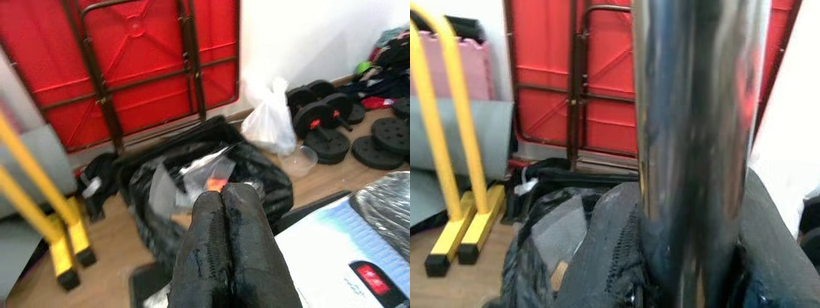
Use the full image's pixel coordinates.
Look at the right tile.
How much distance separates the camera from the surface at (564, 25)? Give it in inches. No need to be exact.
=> The depth is 41 inches.
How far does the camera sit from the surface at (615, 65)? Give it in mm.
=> Roughly 1088 millimeters.
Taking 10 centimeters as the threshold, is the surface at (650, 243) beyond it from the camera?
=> no
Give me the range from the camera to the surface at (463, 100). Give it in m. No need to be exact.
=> 0.97 meters or so.
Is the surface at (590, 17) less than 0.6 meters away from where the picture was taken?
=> no
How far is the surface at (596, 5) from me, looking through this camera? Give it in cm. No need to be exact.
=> 96 centimeters from the camera.
